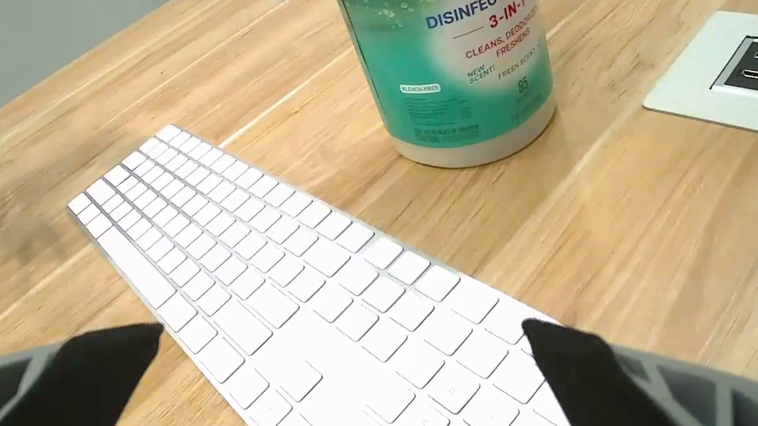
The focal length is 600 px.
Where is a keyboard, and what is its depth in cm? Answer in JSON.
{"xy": [384, 373], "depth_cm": 25.3}
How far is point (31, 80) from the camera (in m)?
1.907
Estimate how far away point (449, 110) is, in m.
0.324
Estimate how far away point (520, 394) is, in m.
0.223
